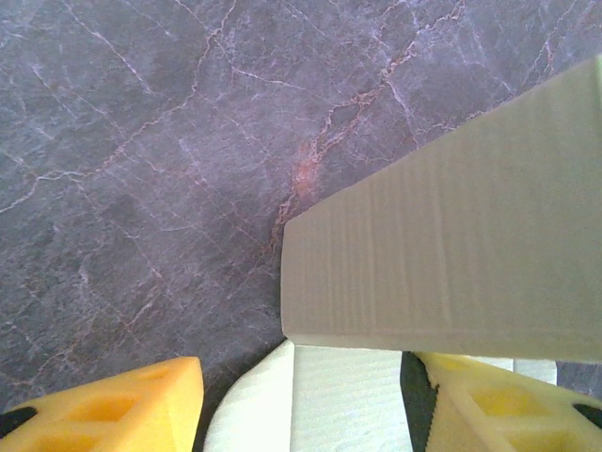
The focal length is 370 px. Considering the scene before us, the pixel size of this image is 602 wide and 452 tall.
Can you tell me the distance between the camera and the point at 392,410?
0.159 meters

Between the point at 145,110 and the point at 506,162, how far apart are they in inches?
3.93

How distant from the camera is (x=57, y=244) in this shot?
0.102 m

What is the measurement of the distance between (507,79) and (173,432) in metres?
0.232

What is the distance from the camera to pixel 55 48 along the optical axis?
102 millimetres

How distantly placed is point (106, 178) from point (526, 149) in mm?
105

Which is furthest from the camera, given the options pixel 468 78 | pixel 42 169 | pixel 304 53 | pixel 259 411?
pixel 468 78

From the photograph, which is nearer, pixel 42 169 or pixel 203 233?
pixel 42 169

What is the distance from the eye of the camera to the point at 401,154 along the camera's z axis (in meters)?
0.166

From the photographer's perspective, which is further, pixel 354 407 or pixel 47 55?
pixel 354 407

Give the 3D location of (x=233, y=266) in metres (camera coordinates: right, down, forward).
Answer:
(-0.021, 0.013, 0.127)

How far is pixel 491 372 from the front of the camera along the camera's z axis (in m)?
0.074

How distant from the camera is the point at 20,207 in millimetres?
98

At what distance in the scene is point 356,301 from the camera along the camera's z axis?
92 millimetres

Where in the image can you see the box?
(451,273)

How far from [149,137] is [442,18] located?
0.506ft

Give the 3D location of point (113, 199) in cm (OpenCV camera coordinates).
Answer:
(-5.4, -0.8, 10.9)

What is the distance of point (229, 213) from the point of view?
0.414ft
